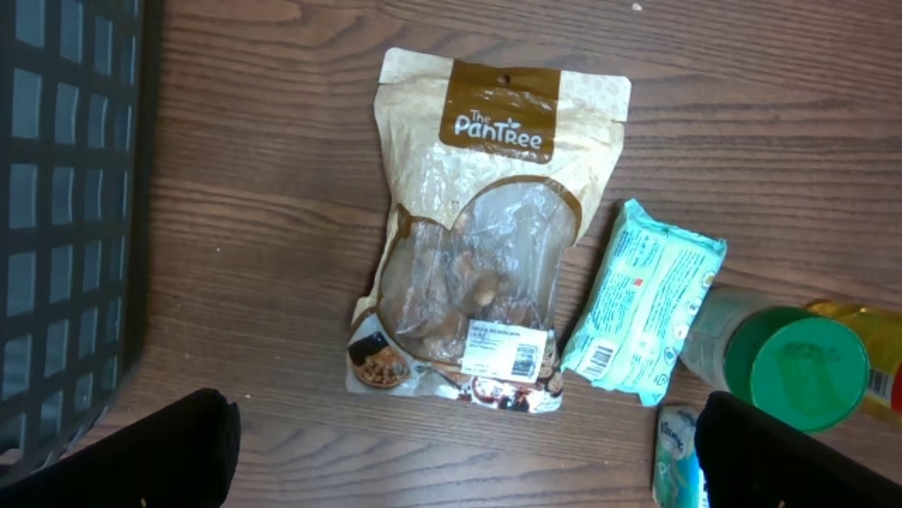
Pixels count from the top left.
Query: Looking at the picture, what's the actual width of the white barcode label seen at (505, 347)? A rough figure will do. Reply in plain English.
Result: I'd estimate 48 mm.
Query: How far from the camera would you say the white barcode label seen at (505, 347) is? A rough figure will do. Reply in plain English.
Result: About 285 mm.
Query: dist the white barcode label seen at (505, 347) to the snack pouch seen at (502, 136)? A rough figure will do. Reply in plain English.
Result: I'd say 129 mm.
